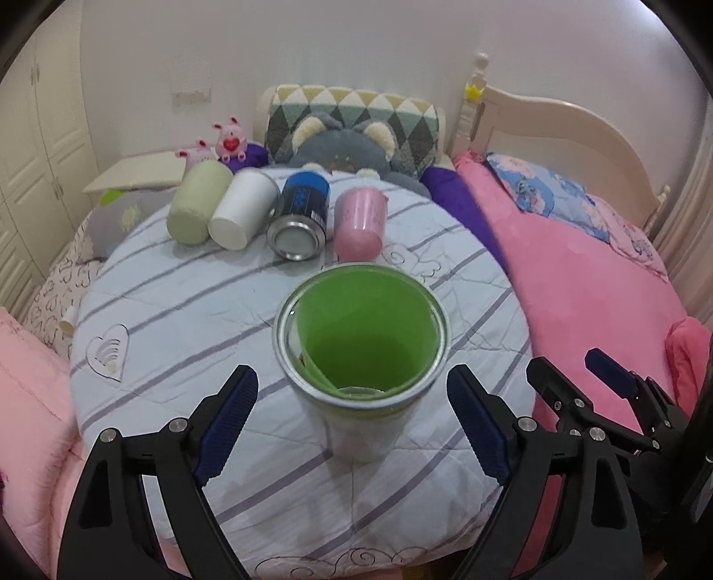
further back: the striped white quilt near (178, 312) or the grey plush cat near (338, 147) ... The grey plush cat.
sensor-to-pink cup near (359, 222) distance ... 0.279 meters.
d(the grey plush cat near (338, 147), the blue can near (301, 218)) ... 0.679 meters.
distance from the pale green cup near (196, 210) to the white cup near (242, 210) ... 0.058 meters.
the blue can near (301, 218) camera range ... 0.266 meters.
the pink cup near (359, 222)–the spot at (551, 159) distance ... 1.331 meters.
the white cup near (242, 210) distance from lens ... 0.279 meters.
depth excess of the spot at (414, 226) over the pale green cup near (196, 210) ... 0.101 meters.
